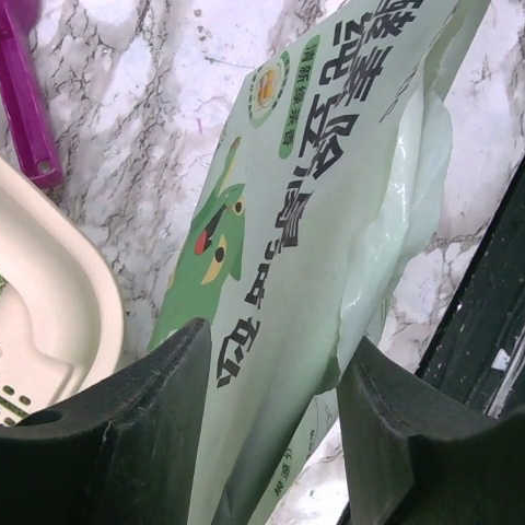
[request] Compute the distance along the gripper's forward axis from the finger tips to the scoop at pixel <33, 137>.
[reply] 19.3 cm.
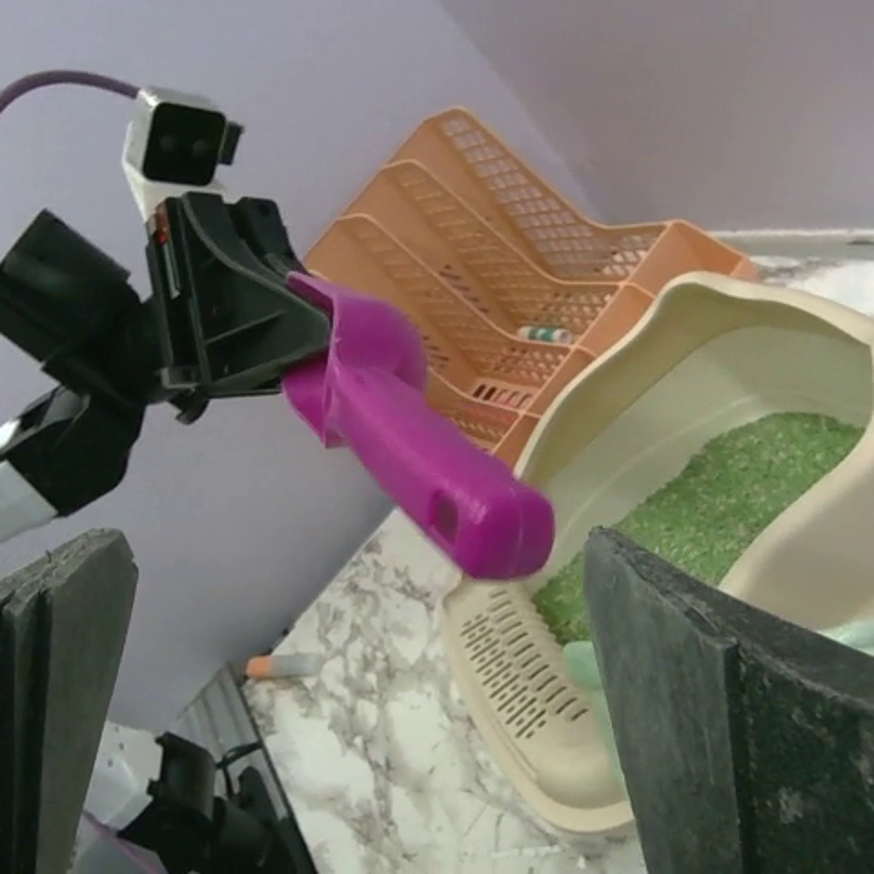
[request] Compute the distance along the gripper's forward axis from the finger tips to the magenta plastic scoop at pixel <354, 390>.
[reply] 9.4 cm.
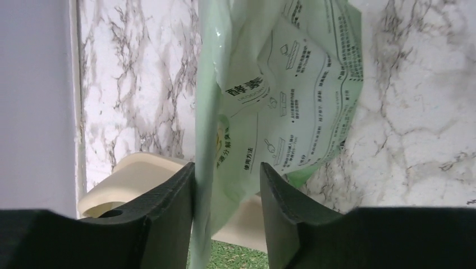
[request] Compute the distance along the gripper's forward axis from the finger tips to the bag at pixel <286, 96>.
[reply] 7.3 cm.
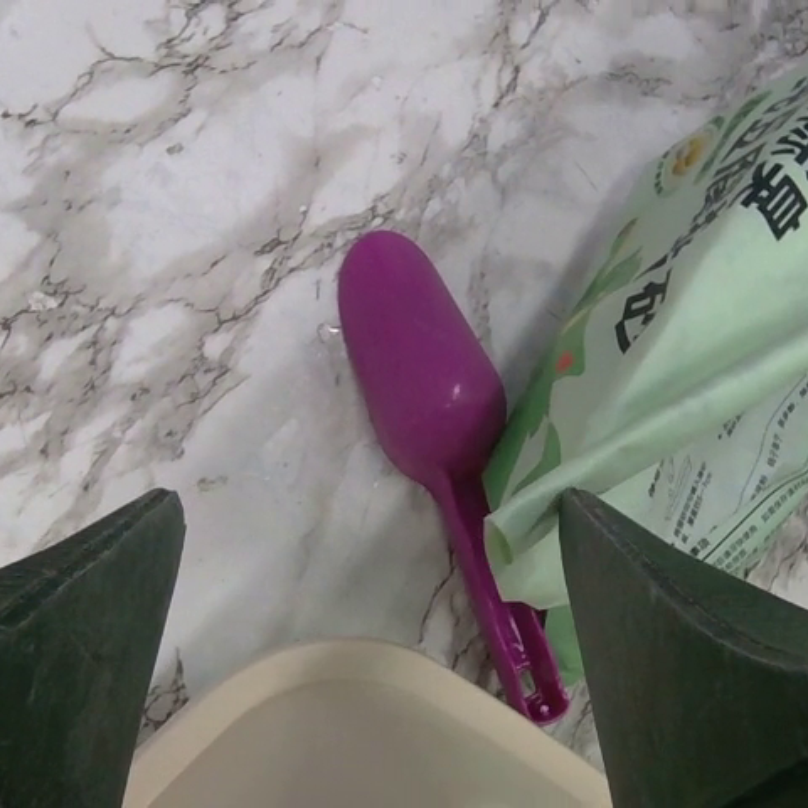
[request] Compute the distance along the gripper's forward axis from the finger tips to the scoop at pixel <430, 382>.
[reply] 12.8 cm.
